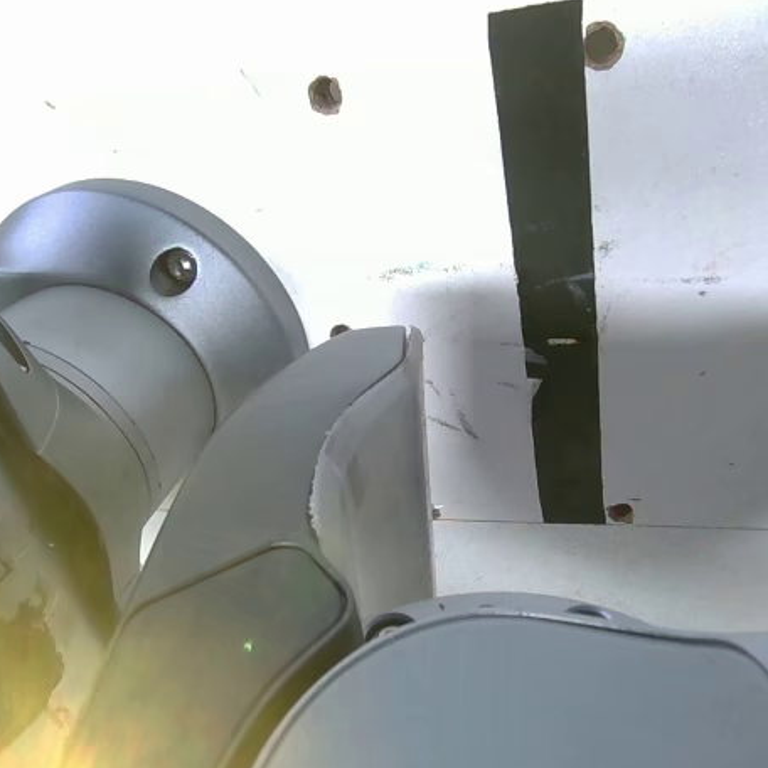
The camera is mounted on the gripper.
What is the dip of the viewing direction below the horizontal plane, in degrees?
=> 54°
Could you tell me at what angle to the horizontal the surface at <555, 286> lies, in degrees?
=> 0°
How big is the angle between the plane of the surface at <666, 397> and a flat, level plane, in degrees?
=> 0°
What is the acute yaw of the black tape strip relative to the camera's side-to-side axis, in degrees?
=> 78°
